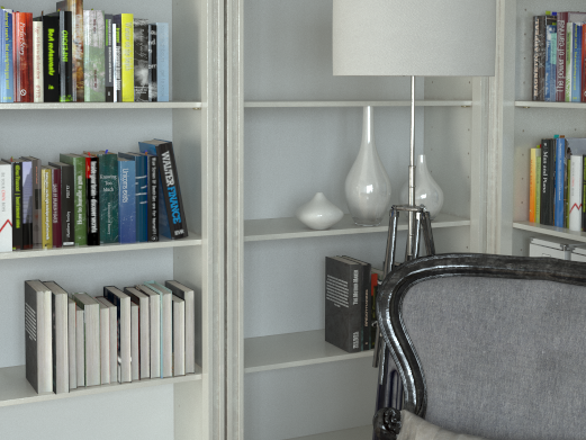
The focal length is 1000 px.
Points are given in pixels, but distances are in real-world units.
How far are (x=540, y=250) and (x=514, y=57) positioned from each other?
64 cm

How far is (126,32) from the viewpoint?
9.34 ft

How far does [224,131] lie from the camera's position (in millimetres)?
2946

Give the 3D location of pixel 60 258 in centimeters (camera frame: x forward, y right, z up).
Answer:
(315, -73, -12)

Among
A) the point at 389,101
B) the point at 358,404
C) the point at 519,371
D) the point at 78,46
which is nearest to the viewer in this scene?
the point at 519,371

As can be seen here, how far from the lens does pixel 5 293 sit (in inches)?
122

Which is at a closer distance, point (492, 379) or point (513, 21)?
point (492, 379)

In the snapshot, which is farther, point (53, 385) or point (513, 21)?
point (513, 21)

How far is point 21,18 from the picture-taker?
2716mm

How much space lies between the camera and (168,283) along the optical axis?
3.13m

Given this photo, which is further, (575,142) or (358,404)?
(358,404)

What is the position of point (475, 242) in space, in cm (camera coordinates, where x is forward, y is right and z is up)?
(339, 62, -8)

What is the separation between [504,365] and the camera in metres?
2.39

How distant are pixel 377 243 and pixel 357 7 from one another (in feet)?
4.41

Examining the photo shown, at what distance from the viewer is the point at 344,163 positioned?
11.6ft

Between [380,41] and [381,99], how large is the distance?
1080 millimetres

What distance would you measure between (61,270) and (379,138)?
121cm

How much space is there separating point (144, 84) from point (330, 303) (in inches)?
39.2

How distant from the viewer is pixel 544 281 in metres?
2.43

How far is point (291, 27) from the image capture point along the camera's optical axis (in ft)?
11.1

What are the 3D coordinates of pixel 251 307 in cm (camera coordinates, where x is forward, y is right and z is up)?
(346, -14, -30)

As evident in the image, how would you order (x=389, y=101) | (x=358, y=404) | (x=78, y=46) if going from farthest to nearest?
(x=358, y=404) > (x=389, y=101) > (x=78, y=46)

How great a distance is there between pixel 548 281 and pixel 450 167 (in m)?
1.16
